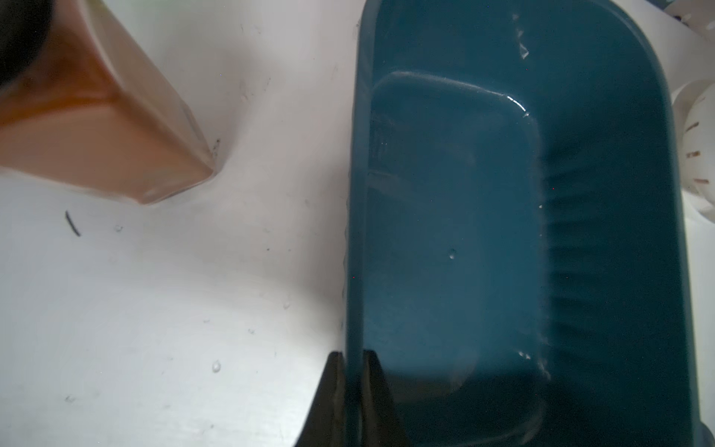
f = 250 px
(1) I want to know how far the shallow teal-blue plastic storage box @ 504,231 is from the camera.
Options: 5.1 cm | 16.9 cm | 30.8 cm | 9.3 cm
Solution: 16.9 cm
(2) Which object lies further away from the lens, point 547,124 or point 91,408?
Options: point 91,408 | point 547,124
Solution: point 547,124
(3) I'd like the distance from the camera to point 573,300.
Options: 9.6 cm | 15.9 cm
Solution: 15.9 cm
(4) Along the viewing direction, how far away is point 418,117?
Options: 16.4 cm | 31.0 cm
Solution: 16.4 cm
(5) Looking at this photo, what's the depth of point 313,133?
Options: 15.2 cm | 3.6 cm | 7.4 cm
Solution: 15.2 cm
